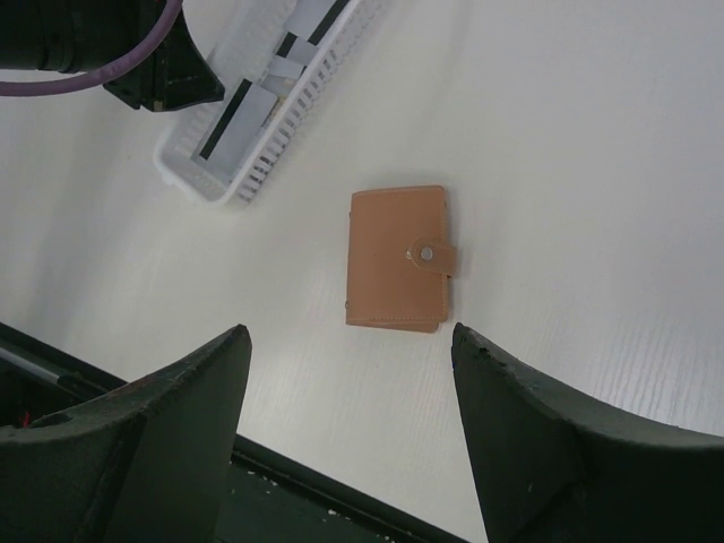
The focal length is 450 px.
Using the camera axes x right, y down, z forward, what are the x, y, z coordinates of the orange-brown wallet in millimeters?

(30, -7, 335)

